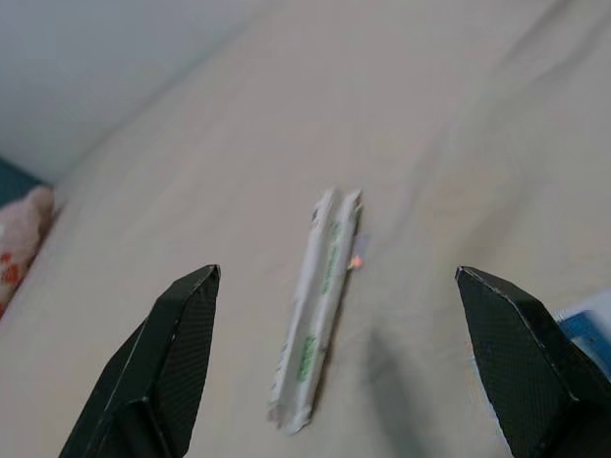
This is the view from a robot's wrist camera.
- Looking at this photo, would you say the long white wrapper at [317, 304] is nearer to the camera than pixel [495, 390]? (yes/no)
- no
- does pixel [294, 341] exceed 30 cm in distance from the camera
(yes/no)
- no
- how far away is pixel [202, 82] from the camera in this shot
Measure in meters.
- 0.766 m
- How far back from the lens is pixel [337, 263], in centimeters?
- 22.6 cm
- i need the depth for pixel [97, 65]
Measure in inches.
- 34.6 in
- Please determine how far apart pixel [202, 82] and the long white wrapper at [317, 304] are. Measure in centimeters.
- 67.0 cm
